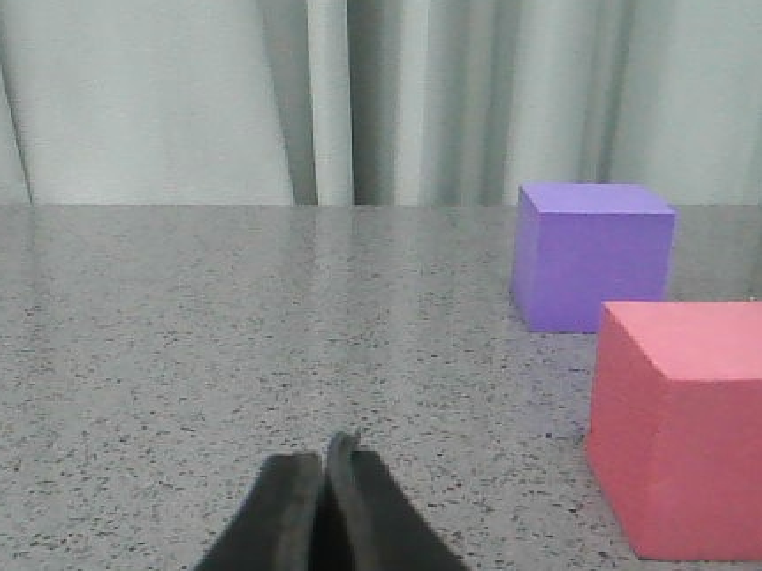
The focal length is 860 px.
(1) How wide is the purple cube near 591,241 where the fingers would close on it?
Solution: ~2.8 inches
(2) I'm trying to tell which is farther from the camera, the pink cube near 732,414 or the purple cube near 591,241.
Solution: The purple cube
